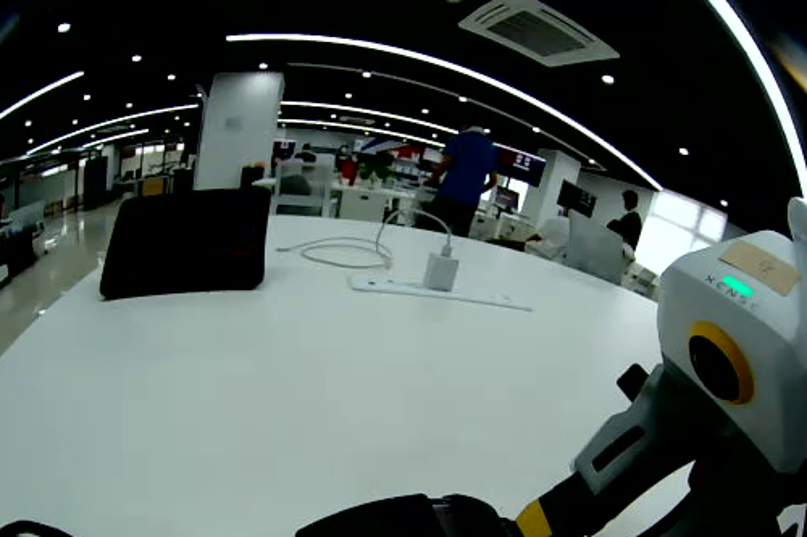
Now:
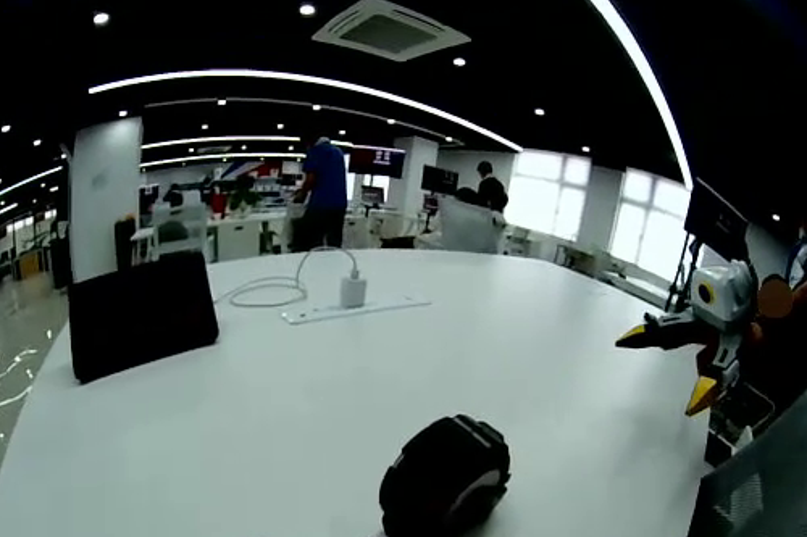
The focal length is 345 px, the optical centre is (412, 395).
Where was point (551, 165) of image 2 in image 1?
[688, 212]
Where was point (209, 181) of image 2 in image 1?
[346, 149]
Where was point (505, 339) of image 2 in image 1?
[606, 375]
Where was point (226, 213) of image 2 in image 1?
[356, 182]
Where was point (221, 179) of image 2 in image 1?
[361, 151]
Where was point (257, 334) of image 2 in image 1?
[313, 291]
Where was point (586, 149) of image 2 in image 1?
[724, 203]
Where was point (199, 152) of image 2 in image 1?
[341, 120]
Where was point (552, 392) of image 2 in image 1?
hidden
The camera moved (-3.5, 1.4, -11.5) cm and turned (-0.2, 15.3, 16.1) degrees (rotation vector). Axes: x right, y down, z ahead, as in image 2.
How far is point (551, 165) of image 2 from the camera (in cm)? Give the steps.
Match in image 1: (688, 212)
Lens distortion: too large to triangulate
Estimated depth ≈ 492.9 cm
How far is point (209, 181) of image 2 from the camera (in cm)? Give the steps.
Match in image 1: (346, 149)
Lens distortion: too large to triangulate
Estimated depth ≈ 461.8 cm
